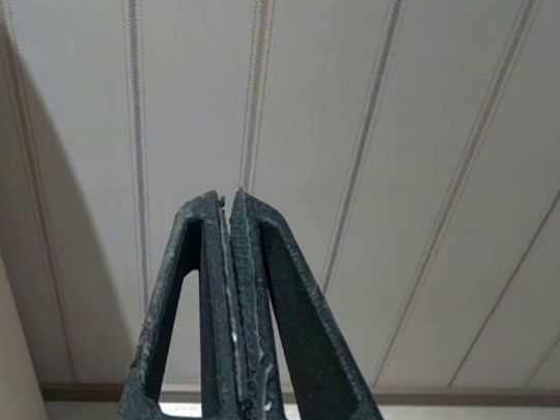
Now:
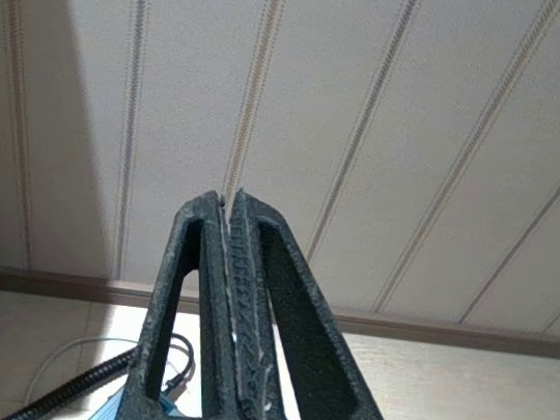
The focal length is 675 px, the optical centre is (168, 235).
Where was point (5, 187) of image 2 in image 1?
[47, 325]
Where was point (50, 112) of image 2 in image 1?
[77, 272]
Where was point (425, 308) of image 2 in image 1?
[414, 382]
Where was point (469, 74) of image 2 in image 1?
[405, 222]
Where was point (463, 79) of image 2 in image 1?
[401, 226]
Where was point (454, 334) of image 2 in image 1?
[444, 399]
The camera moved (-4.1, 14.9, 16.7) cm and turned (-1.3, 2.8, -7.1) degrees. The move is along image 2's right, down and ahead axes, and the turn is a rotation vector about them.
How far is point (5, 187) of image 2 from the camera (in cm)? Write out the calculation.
Same point in image 1: (47, 325)
Lens distortion: small
With the camera's turn undone = (47, 325) rotated by (1.3, -2.8, 7.1) degrees = (4, 293)
Parallax in y = 293 - 187 = 106 px
Pixels from centre = 293 - 235 = 58 px
Depth = (focal length × move down - pixels from centre × move ahead) / parallax = (675 × 14.9 - 58 × 16.7) / 106 = (10057.5 - 968.6) / 106 = 9088.9 / 106 = 85.7 cm
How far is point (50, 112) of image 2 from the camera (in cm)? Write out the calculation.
Same point in image 1: (77, 272)
Lens distortion: small
With the camera's turn undone = (77, 272) rotated by (1.3, -2.8, 7.1) degrees = (40, 243)
Parallax in y = 243 - 112 = 131 px
Pixels from centre = 243 - 235 = 8 px
Depth = (focal length × move down - pixels from centre × move ahead) / parallax = (675 × 14.9 - 8 × 16.7) / 131 = (10057.5 - 133.6) / 131 = 9923.9 / 131 = 75.8 cm
